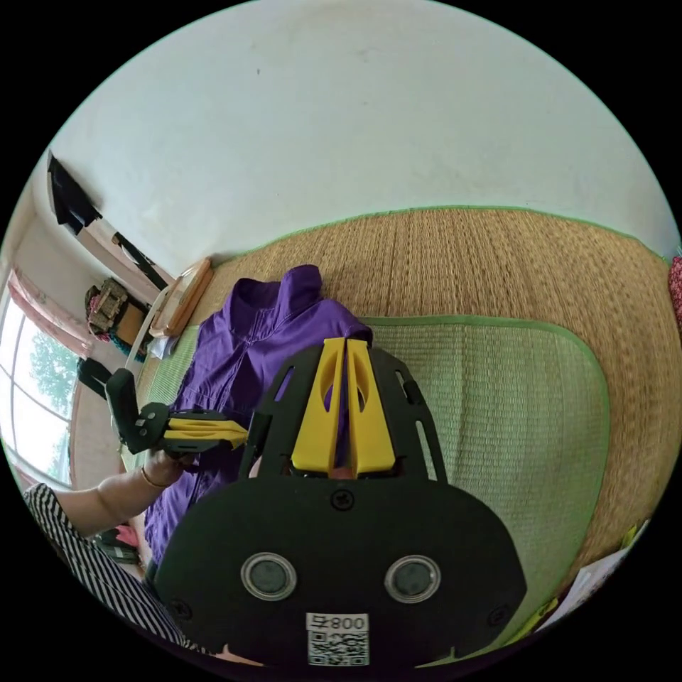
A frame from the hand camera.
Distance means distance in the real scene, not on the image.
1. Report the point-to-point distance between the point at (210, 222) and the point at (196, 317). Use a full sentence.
The distance from the point at (210, 222) to the point at (196, 317) is 32.5 cm.
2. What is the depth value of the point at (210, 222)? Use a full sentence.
From the viewpoint of this photo, the point at (210, 222) is 49.2 cm away.
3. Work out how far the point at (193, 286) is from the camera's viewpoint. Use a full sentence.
From where the picture was taken, the point at (193, 286) is about 57.5 cm away.
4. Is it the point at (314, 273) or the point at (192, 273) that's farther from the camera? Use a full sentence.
Of the point at (314, 273) and the point at (192, 273), the camera is farther from the point at (192, 273).
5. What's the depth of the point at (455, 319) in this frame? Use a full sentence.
From where the picture was taken, the point at (455, 319) is about 23.2 cm away.
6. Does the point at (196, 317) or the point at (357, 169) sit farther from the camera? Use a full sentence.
For the point at (196, 317) versus the point at (357, 169), the deeper object is the point at (196, 317).
